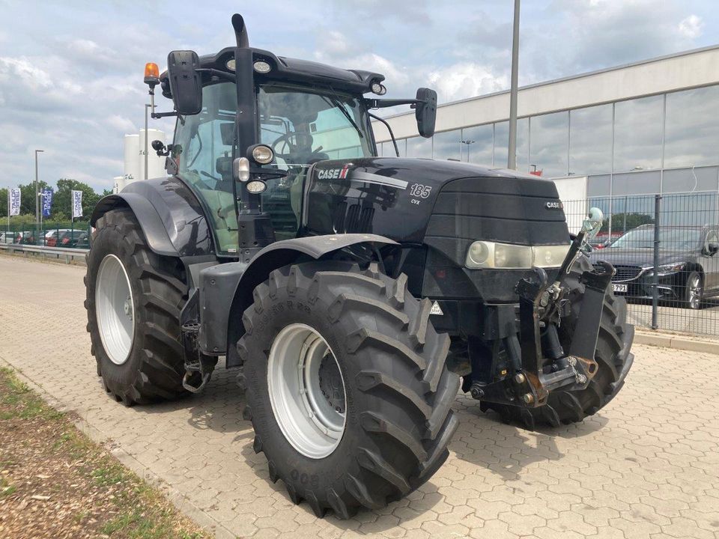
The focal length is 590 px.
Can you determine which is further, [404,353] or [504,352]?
[504,352]

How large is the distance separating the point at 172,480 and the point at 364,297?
174cm

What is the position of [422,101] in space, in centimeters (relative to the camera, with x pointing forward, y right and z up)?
(513, 55, 146)

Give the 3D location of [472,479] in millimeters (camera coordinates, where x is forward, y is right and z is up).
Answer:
(3576, 682, -1272)

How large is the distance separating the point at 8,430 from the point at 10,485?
1098 mm

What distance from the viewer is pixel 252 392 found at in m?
3.45

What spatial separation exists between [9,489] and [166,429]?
1152 millimetres

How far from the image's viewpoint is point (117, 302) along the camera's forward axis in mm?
5418

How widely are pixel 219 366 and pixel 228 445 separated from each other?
2.29 m

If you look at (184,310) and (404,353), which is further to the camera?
(184,310)

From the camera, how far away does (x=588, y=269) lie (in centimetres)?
408

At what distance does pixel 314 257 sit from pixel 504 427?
2358mm

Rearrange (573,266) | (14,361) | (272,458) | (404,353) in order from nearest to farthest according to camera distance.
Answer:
(404,353), (272,458), (573,266), (14,361)

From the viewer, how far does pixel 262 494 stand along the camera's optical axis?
3371mm

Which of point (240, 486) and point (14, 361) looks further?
point (14, 361)

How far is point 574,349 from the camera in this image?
11.5 feet

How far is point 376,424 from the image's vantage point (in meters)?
2.75

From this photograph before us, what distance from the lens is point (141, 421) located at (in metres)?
4.62

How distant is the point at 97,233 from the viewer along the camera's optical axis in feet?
17.4

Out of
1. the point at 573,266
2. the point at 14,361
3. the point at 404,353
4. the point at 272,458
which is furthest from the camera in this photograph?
the point at 14,361

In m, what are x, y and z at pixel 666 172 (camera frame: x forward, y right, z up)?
(18.16, 9.43, 2.98)

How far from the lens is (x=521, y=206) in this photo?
3521 millimetres

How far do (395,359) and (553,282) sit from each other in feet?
3.74
